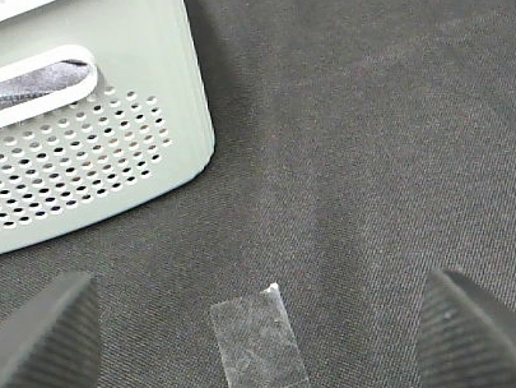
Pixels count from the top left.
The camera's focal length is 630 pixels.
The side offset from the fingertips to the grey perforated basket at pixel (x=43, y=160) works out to 12.4 centimeters to the left.
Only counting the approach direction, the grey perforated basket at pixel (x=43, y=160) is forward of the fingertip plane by 25.0 centimeters.
